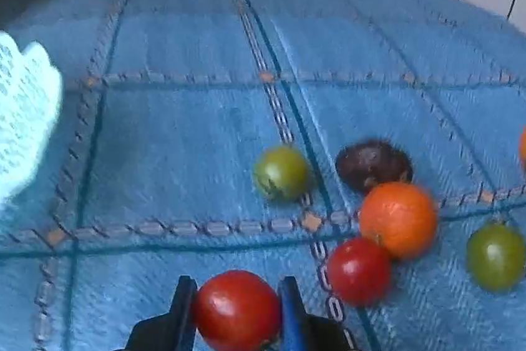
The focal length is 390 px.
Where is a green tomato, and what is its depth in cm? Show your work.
Pixel: (280, 172)
Edge pixels: (264, 151), (300, 198)
Span in pixels = sqrt((300 - 264)^2 + (198 - 151)^2) = 59 px
Real span ≈ 2.9 cm
Depth = focal length * real span / span in pixels = 390 * 2.9 / 59 = 19.2 cm
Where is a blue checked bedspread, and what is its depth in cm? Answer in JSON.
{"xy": [176, 133], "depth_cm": 22.6}
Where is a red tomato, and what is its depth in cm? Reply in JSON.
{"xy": [236, 313], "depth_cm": 10.8}
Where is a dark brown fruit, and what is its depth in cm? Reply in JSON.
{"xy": [372, 165], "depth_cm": 18.1}
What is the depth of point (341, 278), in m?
0.154
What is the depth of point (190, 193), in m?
0.197
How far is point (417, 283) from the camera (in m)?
0.170
